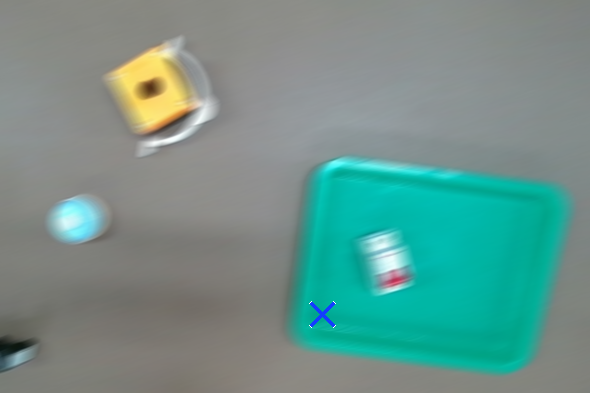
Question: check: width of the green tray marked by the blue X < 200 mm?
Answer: no

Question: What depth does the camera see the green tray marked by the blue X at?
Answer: Somewhere near 637 mm.

